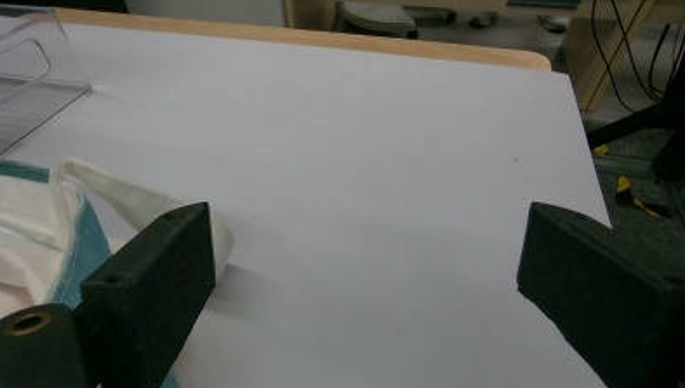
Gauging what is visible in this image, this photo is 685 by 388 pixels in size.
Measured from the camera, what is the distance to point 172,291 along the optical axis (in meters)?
0.076

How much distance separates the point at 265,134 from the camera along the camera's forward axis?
0.319 meters

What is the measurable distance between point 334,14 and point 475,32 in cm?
69.9

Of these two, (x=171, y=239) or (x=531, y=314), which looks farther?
(x=531, y=314)

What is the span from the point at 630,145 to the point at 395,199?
4.556 feet

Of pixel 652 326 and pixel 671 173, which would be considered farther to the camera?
pixel 671 173

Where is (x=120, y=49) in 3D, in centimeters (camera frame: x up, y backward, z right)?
(17.4, -44.8, -26.8)

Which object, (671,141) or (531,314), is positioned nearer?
(531,314)

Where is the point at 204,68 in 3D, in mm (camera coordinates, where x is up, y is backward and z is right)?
(136, -407, -151)

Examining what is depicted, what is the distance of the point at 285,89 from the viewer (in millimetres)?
372

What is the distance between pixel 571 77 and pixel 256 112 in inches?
62.93

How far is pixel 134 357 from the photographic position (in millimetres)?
64

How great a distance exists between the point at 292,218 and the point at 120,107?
228 mm

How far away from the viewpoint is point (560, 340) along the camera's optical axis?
19.2 cm

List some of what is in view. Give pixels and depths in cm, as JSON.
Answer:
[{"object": "bare counter", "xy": [357, 162], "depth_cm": 29.2}]

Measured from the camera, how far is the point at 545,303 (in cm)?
9.0

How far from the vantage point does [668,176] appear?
3.787ft

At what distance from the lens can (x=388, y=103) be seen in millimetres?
353
